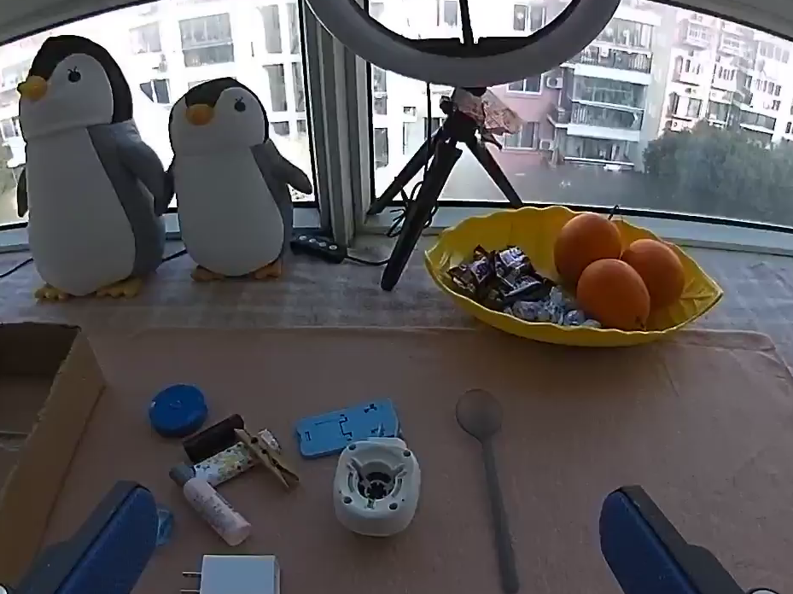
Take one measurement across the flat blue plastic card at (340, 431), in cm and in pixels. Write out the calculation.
Actual size ≈ 8.0 cm
Endpoints: (296, 442), (398, 417)
Size in pixels = √((398 − 296)² + (442 − 417)²) = 105 px
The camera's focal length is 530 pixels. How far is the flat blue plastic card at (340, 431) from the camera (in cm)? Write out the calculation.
Distance = focal length × actual size ÷ size in pixels = 530 × 8.0 ÷ 105 = 40.4 cm
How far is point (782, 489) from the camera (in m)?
0.326
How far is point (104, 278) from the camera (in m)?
0.546
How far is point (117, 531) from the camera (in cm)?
8.6
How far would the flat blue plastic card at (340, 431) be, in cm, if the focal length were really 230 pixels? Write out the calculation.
Distance = focal length × actual size ÷ size in pixels = 230 × 8.0 ÷ 105 = 17.5 cm
